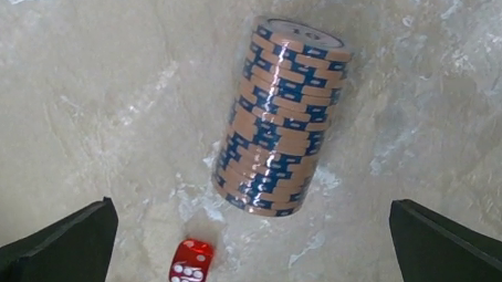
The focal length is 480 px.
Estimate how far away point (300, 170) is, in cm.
18.0
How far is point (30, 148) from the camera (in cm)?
23.5
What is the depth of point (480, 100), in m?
0.199
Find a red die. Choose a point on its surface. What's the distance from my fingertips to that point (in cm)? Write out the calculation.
Where the fingertips would meet: at (252, 212), depth ≈ 14.6 cm
Red die: at (191, 261), depth ≈ 22.3 cm
Forward = object depth - fingertip depth = 22.3 - 14.6 = 7.7 cm
Right of the fingertips ≈ -3.0 cm
Down from the fingertips ≈ 4.2 cm
Total distance = √(forward² + right² + down²) = √(7.7² + (-3.0)² + 4.2²) = 9.3 cm
